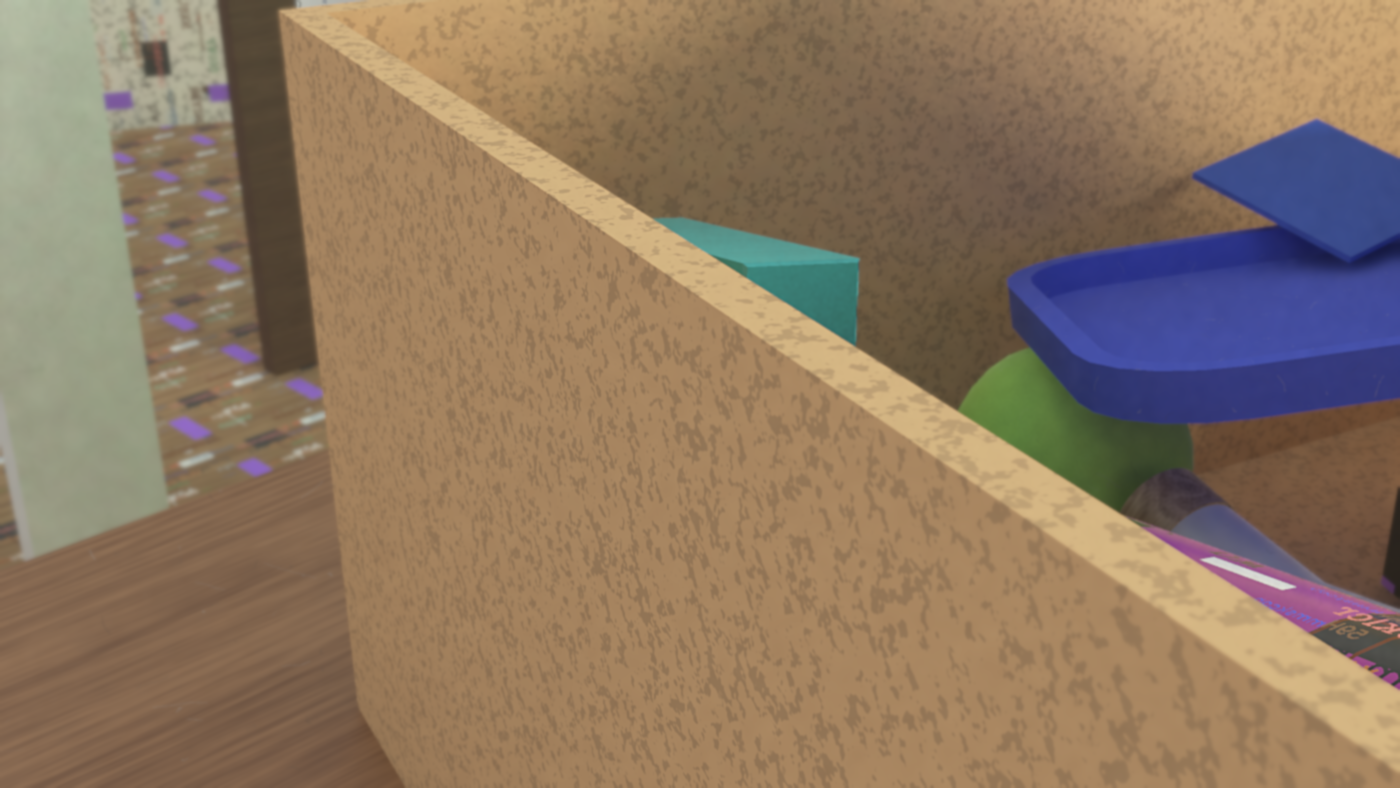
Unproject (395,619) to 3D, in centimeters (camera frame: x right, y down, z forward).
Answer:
(-8.4, 6.2, 47.4)

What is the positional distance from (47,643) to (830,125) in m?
0.314

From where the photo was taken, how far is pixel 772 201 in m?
0.534

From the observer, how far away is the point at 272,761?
0.517 metres

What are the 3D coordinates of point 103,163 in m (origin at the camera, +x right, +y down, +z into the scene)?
(-0.594, -0.230, 1.707)

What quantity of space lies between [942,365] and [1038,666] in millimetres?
399

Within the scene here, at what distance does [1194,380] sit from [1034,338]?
9.2 cm

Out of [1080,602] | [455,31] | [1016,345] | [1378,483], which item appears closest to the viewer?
[1080,602]

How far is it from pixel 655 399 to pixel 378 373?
0.172 meters

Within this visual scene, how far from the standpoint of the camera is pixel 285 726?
0.534m

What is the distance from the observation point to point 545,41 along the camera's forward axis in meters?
0.479

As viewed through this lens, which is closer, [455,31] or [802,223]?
[455,31]

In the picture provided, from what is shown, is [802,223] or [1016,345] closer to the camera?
[802,223]

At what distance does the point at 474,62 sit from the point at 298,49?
0.051 m

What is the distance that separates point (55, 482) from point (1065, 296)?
144.7cm

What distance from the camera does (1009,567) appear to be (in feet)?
0.650

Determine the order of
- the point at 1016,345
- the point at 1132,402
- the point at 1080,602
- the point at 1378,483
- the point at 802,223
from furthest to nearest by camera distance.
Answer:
1. the point at 1378,483
2. the point at 1016,345
3. the point at 802,223
4. the point at 1132,402
5. the point at 1080,602

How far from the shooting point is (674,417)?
27.5cm

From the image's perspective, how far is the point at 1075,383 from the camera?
453mm

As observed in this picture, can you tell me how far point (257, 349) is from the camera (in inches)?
96.44

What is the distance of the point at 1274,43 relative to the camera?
60.9 centimetres

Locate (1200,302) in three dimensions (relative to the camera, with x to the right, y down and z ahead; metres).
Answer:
(0.154, -0.028, 0.528)
